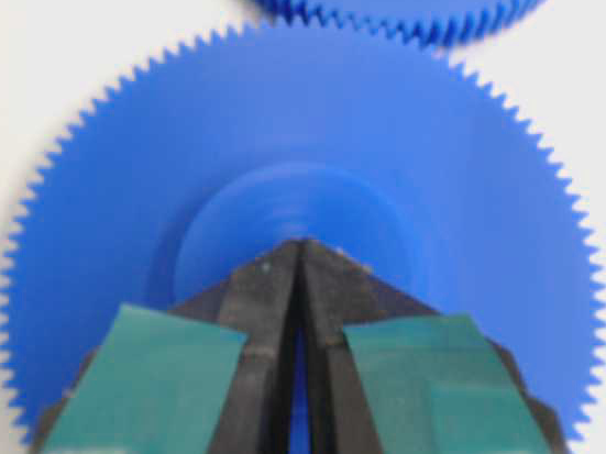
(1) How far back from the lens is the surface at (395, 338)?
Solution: about 0.087 m
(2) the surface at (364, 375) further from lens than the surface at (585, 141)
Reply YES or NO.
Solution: NO
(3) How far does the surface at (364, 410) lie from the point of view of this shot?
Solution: about 0.073 m
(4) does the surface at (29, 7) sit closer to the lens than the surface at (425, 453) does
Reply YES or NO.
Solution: NO
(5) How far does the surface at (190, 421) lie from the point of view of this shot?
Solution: about 0.068 m
